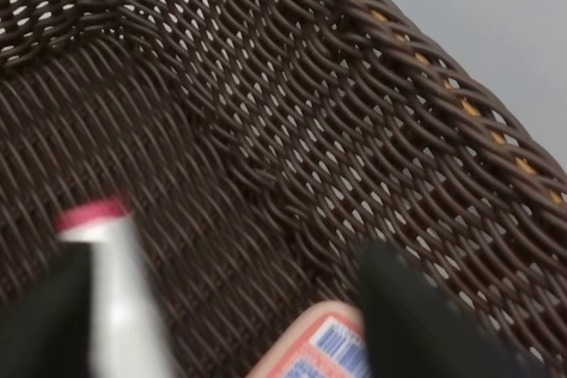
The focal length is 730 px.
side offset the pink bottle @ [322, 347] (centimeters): right by 3.9
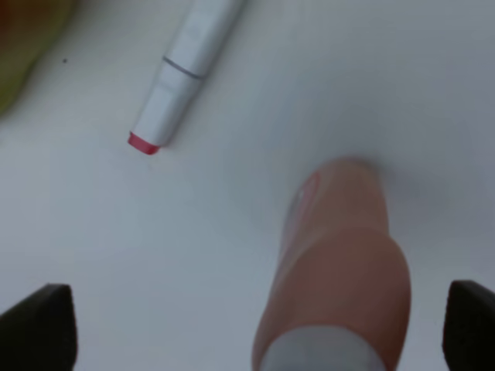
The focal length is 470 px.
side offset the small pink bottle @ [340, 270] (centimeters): right by 1.9
